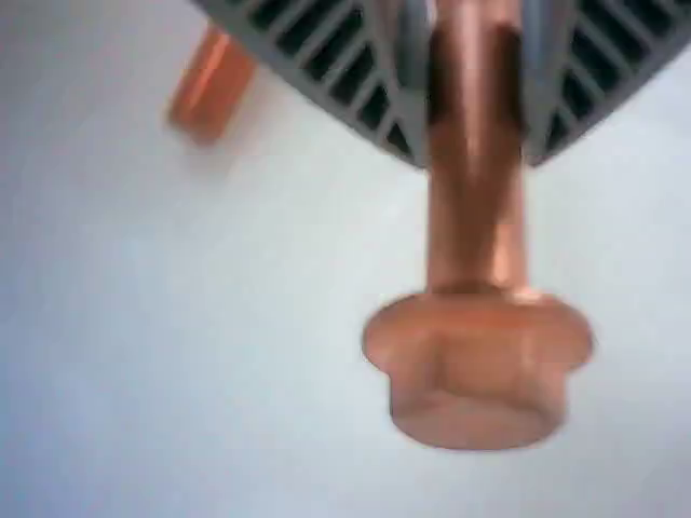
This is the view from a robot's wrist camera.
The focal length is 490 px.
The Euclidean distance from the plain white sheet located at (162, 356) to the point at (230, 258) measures 47 mm.
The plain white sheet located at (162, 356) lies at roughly 184 mm from the camera.
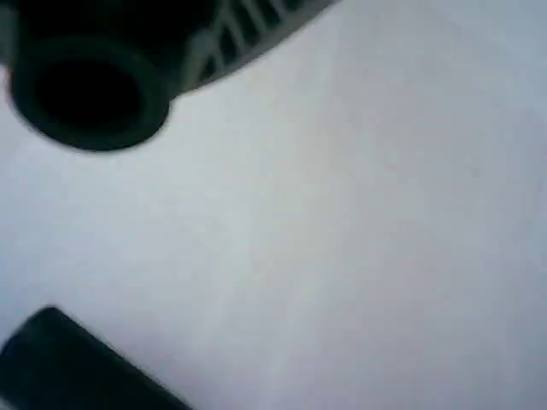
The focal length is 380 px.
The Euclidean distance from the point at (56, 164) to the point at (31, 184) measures 20 mm.
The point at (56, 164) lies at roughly 200 mm from the camera.
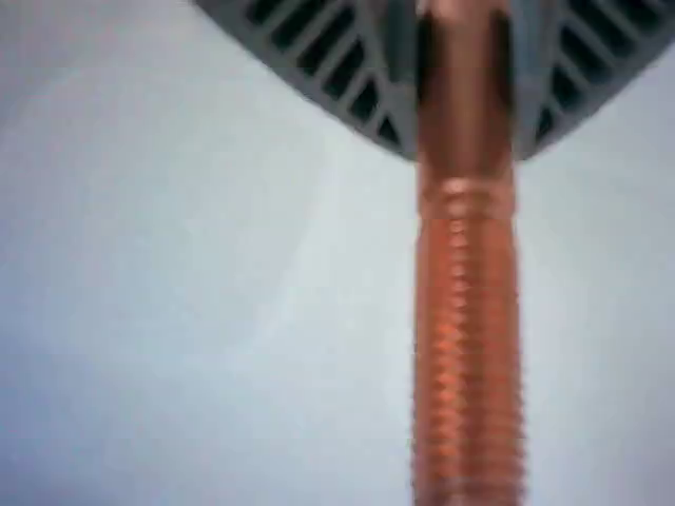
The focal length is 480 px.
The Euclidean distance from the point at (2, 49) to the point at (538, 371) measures 243 mm.
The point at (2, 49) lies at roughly 170 mm from the camera.
